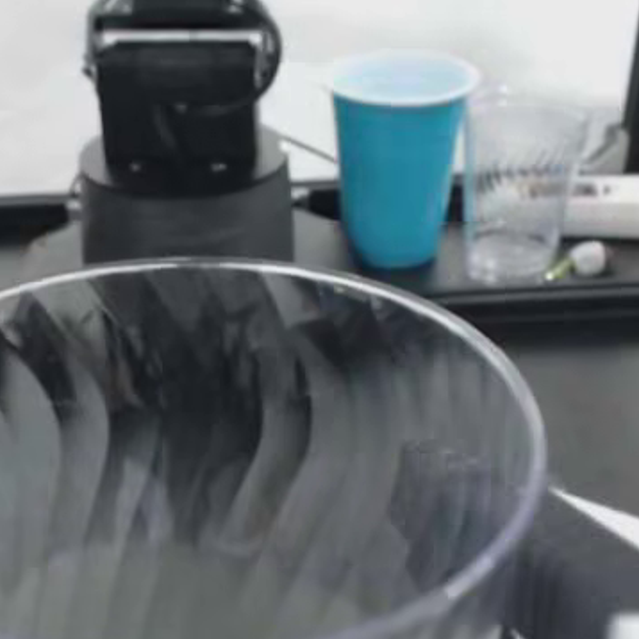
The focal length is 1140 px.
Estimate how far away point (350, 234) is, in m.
0.73
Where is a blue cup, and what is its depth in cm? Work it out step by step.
Position in the image: (398, 99)
Endpoints: (360, 259), (412, 51)
Span in the image = √((412 - 360)² + (259 - 51)²) = 214 px
True span ≈ 13.5 cm
Distance from the camera = focal length · true span / span in the image = 1140 · 13.5 / 214 = 71.9 cm
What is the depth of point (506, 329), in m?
0.66
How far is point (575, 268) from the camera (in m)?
0.70
